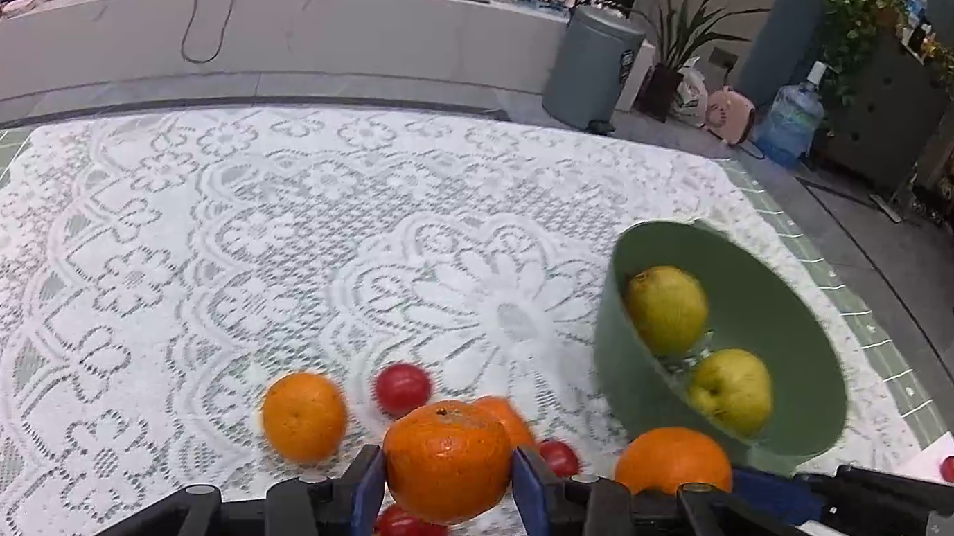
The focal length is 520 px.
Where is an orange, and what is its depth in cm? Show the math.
Position in the image: (303, 405)
Edge pixels: (304, 372), (304, 462)
Size in pixels = 462 - 372 = 90 px
Physical size: about 4.6 cm
Distance = focal length * physical size / size in pixels = 520 * 4.6 / 90 = 26.6 cm
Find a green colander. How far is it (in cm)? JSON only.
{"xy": [756, 314], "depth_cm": 36.6}
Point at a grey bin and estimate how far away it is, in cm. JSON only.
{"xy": [598, 46], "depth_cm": 142.8}
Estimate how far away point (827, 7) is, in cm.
171.8
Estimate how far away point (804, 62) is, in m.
1.985
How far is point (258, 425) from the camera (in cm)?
27.1
